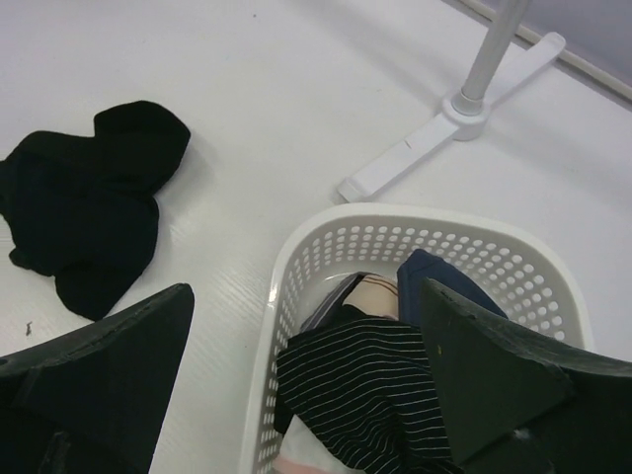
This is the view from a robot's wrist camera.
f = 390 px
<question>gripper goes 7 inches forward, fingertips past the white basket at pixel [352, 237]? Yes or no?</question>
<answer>Yes.</answer>
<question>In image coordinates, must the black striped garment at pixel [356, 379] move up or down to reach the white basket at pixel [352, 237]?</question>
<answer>Up.</answer>
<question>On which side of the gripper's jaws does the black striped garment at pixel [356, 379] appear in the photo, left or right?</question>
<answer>Right.</answer>
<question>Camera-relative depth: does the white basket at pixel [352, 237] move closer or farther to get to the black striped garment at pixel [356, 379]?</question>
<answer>Closer.</answer>
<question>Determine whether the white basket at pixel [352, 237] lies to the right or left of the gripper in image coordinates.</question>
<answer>Right.</answer>
